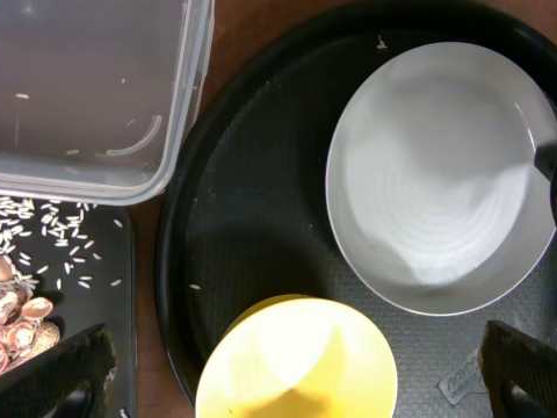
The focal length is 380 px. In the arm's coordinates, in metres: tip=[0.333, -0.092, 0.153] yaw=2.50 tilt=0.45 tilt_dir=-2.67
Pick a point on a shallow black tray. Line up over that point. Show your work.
Shallow black tray: pixel (246, 242)
Going straight down, the gripper lands at: (247, 246)
Offset right in the image ≈ 0.000 m
Offset up in the image ≈ 0.004 m
Image right, in the arm's axes = (cos(yaw), sin(yaw)) = (cos(2.50), sin(2.50)) = (-0.801, 0.598)
Image up, in the arm's axes = (-sin(yaw), cos(yaw)) = (-0.598, -0.801)
Move = offset right * image right + offset up * image up = 0.000 * (-0.801, 0.598) + 0.004 * (-0.598, -0.801) = (-0.002, -0.003) m
Goal = tip + move = (0.333, -0.092) + (-0.002, -0.003) = (0.331, -0.095) m
Distance to move = sqrt((-0.002)^2 + (-0.003)^2) = 0.004 m
Lined up before the move (within 0.02 m)? 0.004 < 0.02, so yes
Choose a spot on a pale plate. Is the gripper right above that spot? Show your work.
Pale plate: pixel (436, 187)
Going straight down, the gripper lands at: (247, 246)
Offset right in the image ≈ 0.139 m
Offset up in the image ≈ 0.041 m
Image right, in the arm's axes = (cos(yaw), sin(yaw)) = (cos(2.50), sin(2.50)) = (-0.801, 0.598)
Image up, in the arm's axes = (-sin(yaw), cos(yaw)) = (-0.598, -0.801)
Move = offset right * image right + offset up * image up = 0.139 * (-0.801, 0.598) + 0.041 * (-0.598, -0.801) = (-0.136, 0.050) m
Goal = tip + move = (0.333, -0.092) + (-0.136, 0.050) = (0.197, -0.042) m
Distance to move = sqrt((-0.136)^2 + 0.050^2) = 0.145 m
Lined up (within 0.02 m)? 0.145 >= 0.02, so no
